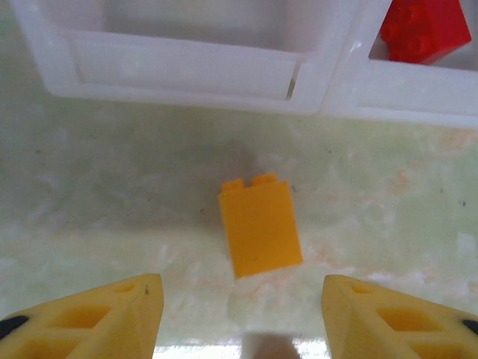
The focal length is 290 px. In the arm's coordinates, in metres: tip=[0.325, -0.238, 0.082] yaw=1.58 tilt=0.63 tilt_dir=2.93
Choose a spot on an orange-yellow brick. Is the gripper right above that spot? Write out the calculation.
Orange-yellow brick: pixel (258, 211)
Spot straight below the gripper: (230, 255)
Error right in the image ≈ 0.011 m
Error up in the image ≈ 0.019 m
Image right, in the arm's axes = (cos(yaw), sin(yaw)) = (cos(1.58), sin(1.58)) = (-0.009, 1.000)
Image up, in the arm's axes = (-sin(yaw), cos(yaw)) = (-1.000, -0.009)
Move = error right · image right + error up · image up = 0.011 · (-0.009, 1.000) + 0.019 · (-1.000, -0.009) = (-0.019, 0.011) m
Goal = tip + move = (0.325, -0.238) + (-0.019, 0.011) = (0.306, -0.227) m
Length of the move = √((-0.019)² + 0.011²) = 0.022 m
Lined up (within 0.02 m)? 0.022 ≥ 0.02, so no
